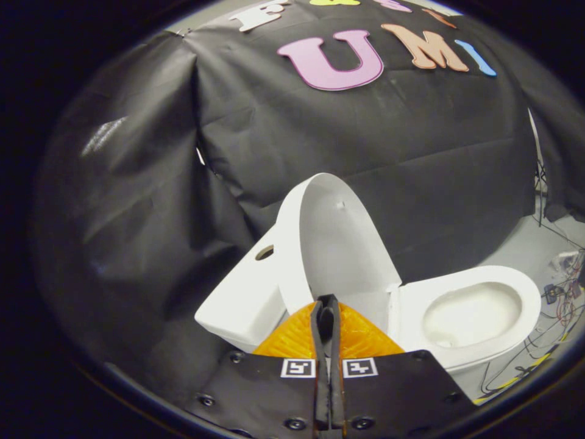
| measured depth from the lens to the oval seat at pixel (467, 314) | 32.0 cm |
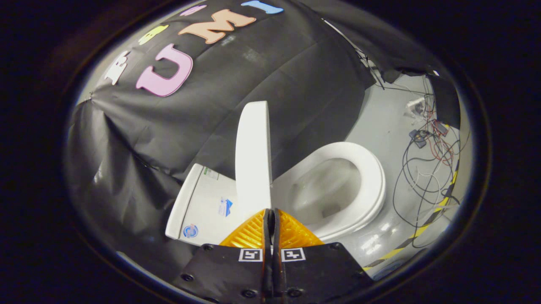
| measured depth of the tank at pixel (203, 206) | 36.6 cm |
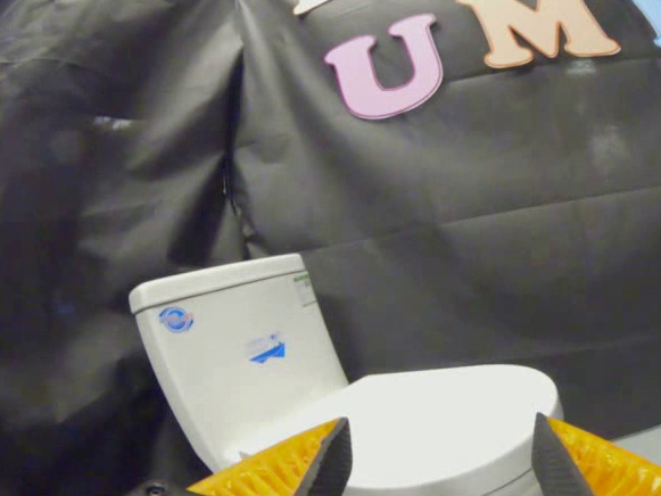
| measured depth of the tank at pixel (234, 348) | 59.5 cm |
